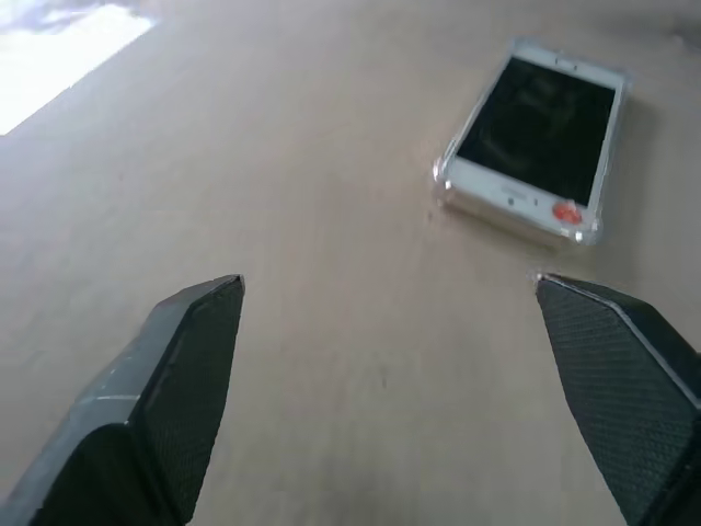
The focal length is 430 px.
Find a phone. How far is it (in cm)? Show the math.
Location: (527, 159)
Opposite edges: (470, 117), (609, 158)
Size in the image = sqrt((609 - 470)**2 + (158 - 117)**2) = 145 px
Physical size ~ 5.8 cm
Depth = focal length * physical size / size in the image = 430 * 5.8 / 145 = 17.2 cm
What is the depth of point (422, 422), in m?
0.111
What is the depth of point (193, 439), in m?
0.072
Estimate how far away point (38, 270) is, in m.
0.128
